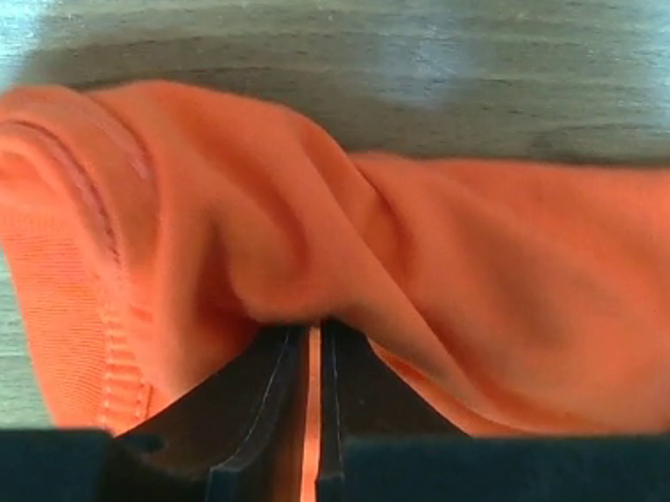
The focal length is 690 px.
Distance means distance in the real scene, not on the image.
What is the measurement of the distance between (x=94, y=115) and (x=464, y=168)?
67 mm

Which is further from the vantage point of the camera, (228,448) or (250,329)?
(250,329)

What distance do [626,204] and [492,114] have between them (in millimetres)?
34

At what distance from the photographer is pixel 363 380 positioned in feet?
0.314

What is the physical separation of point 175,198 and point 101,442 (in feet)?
0.293

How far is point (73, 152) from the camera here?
11.6 cm

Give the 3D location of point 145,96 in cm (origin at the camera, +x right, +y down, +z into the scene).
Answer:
(-3.2, -2.6, 11.7)

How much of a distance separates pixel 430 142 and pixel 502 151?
14 mm

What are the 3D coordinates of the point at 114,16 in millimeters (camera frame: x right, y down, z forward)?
(-36, -38, 112)

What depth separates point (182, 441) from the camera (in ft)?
0.242

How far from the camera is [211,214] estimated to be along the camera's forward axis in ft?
0.400

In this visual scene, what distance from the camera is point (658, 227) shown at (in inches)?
5.42

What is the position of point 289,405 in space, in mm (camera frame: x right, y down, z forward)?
(-6, 19, 87)

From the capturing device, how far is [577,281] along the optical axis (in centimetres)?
14.0

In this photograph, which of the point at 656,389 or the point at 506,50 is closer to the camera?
the point at 506,50

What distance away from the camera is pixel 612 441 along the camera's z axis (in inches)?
1.33

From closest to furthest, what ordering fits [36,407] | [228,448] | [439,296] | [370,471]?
[370,471], [228,448], [439,296], [36,407]

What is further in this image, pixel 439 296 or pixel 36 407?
pixel 36 407

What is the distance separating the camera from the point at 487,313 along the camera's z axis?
0.141m

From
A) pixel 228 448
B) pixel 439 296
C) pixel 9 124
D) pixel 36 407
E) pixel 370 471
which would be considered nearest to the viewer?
pixel 370 471

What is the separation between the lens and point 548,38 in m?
0.117

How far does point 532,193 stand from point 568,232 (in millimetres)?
11

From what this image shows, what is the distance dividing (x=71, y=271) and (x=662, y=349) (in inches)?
4.92
